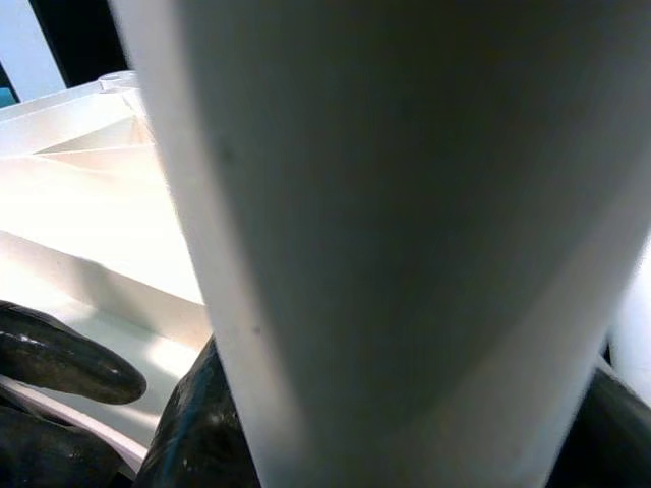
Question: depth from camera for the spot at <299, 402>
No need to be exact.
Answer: 6 cm

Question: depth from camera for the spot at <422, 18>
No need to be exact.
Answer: 4 cm

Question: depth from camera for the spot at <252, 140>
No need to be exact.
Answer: 5 cm

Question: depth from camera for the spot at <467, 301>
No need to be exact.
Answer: 5 cm

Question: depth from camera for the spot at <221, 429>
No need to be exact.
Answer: 6 cm

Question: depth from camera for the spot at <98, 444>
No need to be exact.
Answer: 13 cm

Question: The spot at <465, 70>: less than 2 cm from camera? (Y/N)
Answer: N

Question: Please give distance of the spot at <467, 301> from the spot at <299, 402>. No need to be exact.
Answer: 3 cm

